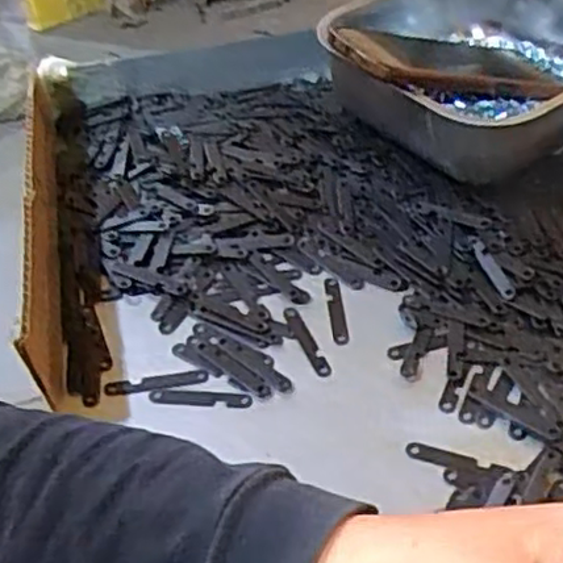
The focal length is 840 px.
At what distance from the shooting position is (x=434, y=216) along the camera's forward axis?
514 mm

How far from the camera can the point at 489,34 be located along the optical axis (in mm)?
626

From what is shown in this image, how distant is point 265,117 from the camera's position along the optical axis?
605 mm

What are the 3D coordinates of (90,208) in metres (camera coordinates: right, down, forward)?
(-0.120, -0.046, 0.537)

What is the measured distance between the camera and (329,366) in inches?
17.23

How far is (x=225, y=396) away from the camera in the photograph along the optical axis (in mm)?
427

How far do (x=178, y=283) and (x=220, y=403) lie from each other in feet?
0.301

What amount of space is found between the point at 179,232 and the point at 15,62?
5.826 feet

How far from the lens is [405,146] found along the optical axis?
545 millimetres

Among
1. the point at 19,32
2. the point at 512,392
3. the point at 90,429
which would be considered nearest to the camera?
the point at 90,429

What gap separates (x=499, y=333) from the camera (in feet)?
1.465

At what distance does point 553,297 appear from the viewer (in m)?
0.457

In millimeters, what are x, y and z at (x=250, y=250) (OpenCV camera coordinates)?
(-18, -18, 504)

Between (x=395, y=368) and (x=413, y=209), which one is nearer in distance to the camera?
(x=395, y=368)

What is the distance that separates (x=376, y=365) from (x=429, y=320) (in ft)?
0.140

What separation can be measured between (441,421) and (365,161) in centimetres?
21.2

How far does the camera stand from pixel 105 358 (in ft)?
1.497

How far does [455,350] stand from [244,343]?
0.371 feet

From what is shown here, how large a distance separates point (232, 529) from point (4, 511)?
0.088m

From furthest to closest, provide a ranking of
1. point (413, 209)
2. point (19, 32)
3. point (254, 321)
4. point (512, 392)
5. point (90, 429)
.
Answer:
point (19, 32)
point (413, 209)
point (254, 321)
point (512, 392)
point (90, 429)

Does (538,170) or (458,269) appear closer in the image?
(458,269)

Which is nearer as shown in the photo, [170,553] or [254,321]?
[170,553]

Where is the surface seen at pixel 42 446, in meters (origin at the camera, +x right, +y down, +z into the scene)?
(-0.089, 0.062, 0.318)
